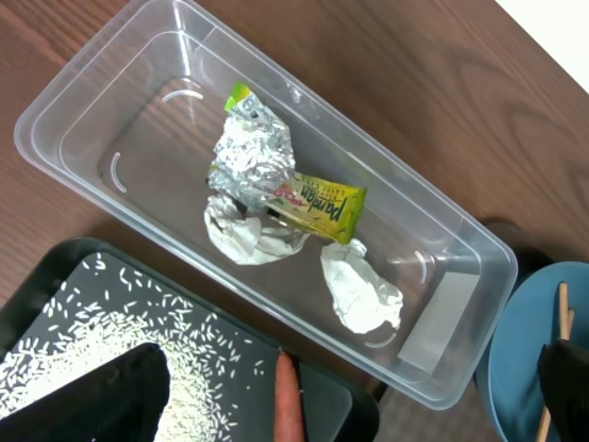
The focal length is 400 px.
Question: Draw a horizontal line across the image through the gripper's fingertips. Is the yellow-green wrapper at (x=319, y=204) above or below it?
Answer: In the image, the yellow-green wrapper at (x=319, y=204) is above the gripper's fingertips.

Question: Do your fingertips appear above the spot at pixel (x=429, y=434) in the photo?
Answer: Yes.

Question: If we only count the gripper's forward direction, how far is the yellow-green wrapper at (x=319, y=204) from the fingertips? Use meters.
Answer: 0.224 meters from the fingertips.

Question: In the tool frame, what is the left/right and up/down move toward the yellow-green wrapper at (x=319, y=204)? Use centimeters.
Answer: You'd move 2.5 centimeters to the left and 5.6 centimeters down.

